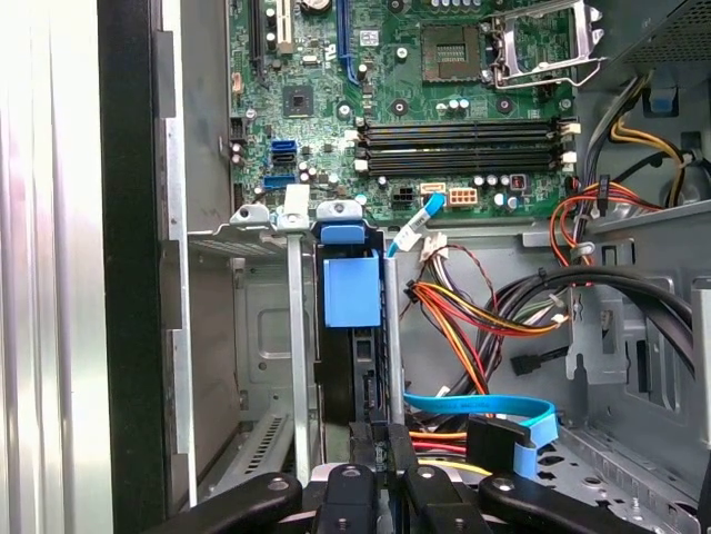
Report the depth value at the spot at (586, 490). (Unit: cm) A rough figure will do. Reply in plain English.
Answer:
In this image, the depth of the spot at (586, 490) is roughly 22 centimetres.
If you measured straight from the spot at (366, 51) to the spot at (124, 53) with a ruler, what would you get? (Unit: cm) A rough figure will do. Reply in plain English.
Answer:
A straight line from the spot at (366, 51) to the spot at (124, 53) would be 20 centimetres long.
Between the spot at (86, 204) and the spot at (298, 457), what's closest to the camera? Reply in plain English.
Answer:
When the spot at (86, 204) and the spot at (298, 457) are compared by distance to the camera, the closer is the spot at (298, 457).
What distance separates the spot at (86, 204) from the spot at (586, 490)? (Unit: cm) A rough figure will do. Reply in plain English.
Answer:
Straight-line distance, the spot at (86, 204) to the spot at (586, 490): 37 centimetres.
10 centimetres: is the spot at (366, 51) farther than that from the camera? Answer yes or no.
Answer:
yes
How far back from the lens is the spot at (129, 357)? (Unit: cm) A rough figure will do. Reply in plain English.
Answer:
The camera is separated from the spot at (129, 357) by 15 centimetres.
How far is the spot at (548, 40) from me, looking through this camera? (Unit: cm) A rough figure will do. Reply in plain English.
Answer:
Judging by eye, the spot at (548, 40) is 31 centimetres from the camera.
